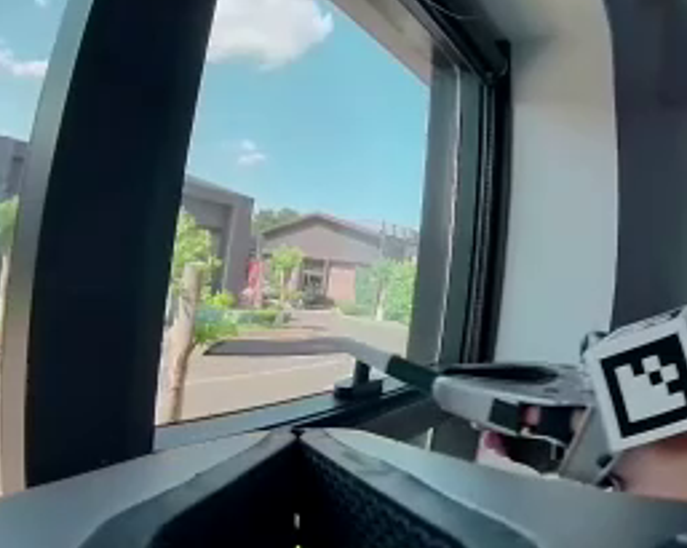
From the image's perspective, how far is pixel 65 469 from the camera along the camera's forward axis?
0.250 m

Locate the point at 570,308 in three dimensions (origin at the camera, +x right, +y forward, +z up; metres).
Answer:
(0.524, 0.894, -0.087)

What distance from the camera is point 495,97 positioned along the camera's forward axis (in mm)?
965

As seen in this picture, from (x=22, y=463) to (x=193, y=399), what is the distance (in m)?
0.256

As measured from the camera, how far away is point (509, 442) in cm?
33.6

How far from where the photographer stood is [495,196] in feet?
3.228

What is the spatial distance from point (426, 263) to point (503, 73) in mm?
547

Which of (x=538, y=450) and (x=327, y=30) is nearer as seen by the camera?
(x=538, y=450)

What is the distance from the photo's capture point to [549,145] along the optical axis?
3.049 ft

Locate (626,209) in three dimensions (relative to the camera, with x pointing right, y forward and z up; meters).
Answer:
(0.691, 0.891, 0.141)

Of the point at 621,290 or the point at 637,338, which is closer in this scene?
the point at 637,338

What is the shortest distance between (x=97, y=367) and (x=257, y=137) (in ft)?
1.147

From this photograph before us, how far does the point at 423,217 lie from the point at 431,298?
7.62 inches

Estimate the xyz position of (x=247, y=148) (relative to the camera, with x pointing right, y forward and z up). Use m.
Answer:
(-0.121, 0.489, 0.160)

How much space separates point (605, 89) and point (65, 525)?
1.145 metres

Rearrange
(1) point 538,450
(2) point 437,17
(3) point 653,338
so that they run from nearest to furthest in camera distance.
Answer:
(3) point 653,338
(1) point 538,450
(2) point 437,17

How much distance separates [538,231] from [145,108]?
3.012 ft

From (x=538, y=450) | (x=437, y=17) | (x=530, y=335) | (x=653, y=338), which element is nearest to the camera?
(x=653, y=338)

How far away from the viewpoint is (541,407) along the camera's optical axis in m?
0.266

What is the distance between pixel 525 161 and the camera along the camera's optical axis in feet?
3.168

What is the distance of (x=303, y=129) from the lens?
0.567m

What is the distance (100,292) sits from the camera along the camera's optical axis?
26.1 centimetres

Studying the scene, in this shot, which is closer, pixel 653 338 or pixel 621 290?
pixel 653 338
